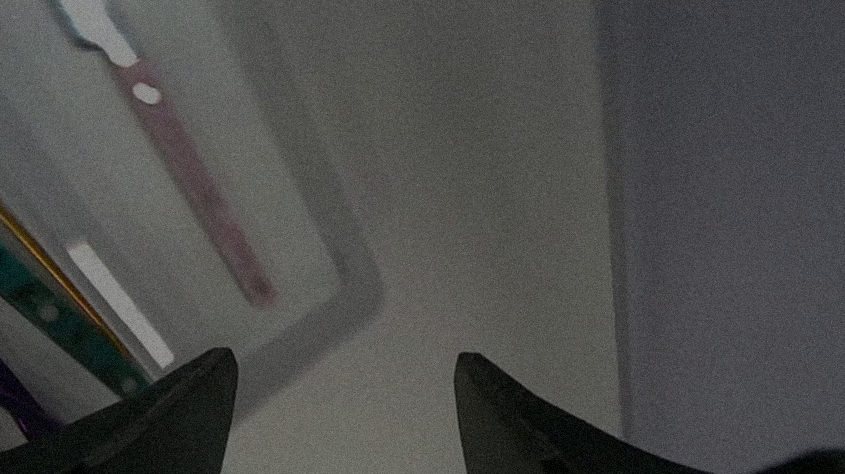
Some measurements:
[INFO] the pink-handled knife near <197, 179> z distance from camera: 9 in.
